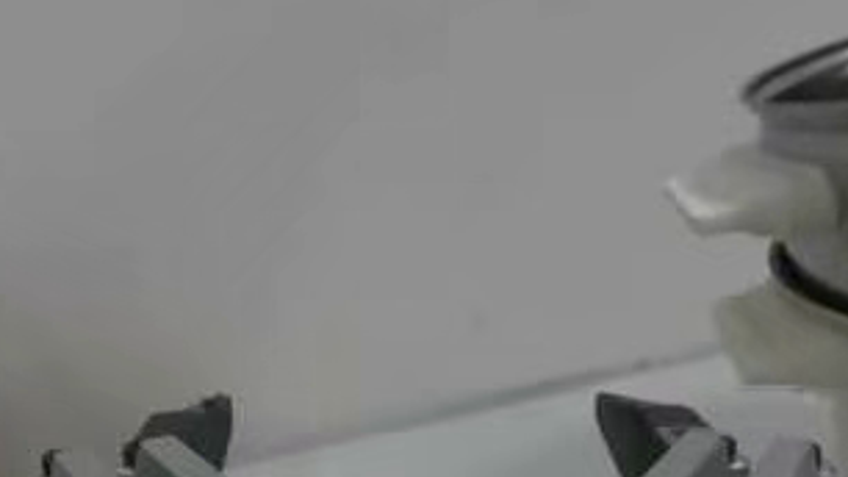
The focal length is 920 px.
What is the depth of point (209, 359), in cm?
74.7
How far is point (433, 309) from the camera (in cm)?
70.7
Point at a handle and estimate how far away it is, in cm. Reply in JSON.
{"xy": [757, 192], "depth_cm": 31.0}
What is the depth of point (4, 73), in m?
0.74
